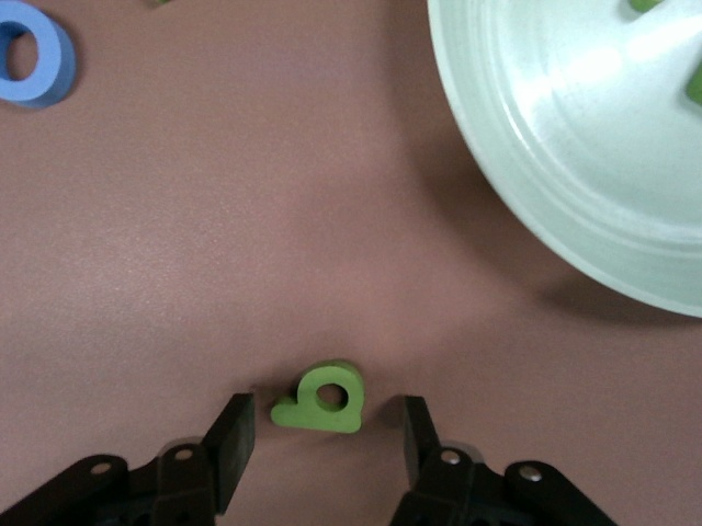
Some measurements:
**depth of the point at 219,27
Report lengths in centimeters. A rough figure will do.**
The point at 219,27 sits about 14 centimeters away.

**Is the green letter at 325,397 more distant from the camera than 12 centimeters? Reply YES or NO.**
YES.

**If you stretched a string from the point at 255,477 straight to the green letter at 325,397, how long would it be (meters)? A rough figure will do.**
The distance is about 0.04 meters.

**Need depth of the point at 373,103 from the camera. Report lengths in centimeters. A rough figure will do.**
15 centimeters, roughly.

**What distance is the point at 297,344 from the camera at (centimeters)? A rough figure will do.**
Approximately 16 centimeters.

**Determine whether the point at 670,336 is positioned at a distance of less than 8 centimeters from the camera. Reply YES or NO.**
NO.

